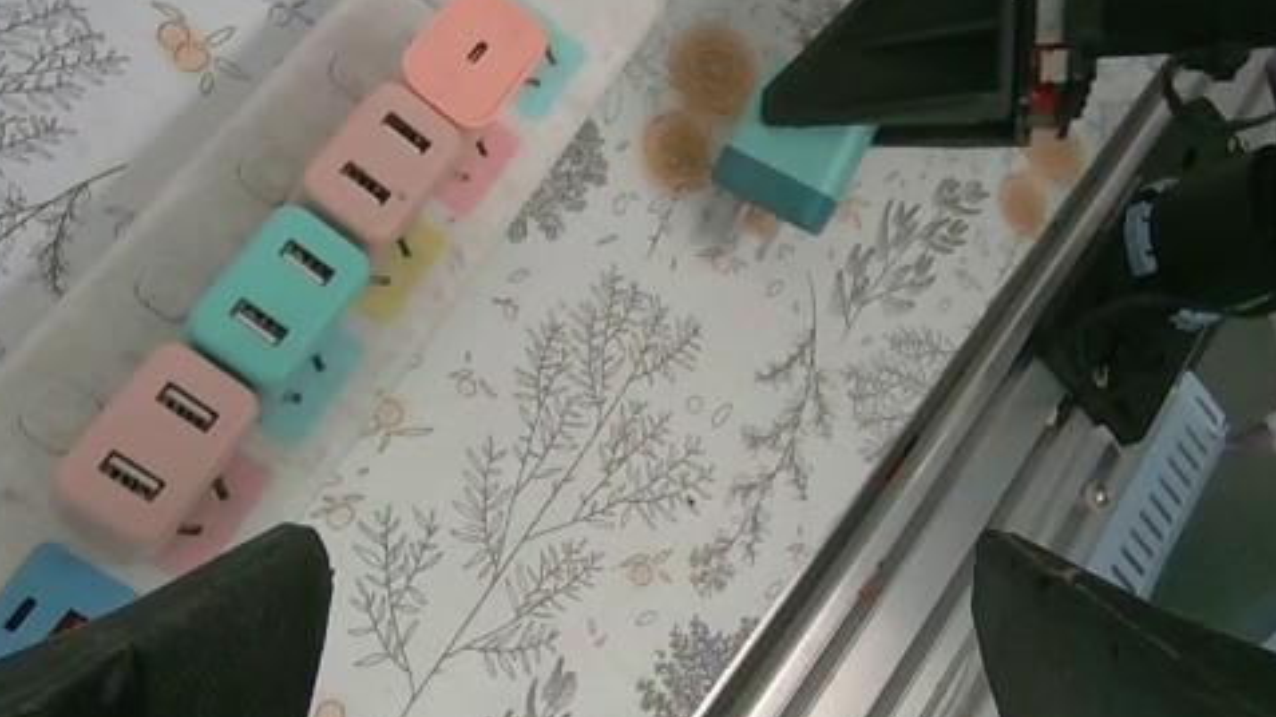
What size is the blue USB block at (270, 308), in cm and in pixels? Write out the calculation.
True size ~ 3.9 cm
Opposite edges: (226, 365), (333, 231)
Apparent size = sqrt((333 - 226)**2 + (365 - 231)**2) = 171 px
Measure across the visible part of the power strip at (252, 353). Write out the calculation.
True size ~ 7.8 cm
Opposite edges: (123, 235), (352, 445)
Apparent size = sqrt((352 - 123)**2 + (445 - 235)**2) = 311 px
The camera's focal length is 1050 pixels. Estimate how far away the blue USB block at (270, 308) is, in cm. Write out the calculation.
Distance = focal length * true size / apparent size = 1050 * 3.9 / 171 = 23.9 cm
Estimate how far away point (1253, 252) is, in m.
0.429
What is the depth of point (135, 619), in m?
0.105
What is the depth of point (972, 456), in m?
0.423
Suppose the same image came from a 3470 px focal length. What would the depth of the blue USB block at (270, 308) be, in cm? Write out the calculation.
Distance = focal length * true size / apparent size = 3470 * 3.9 / 171 = 79.1 cm
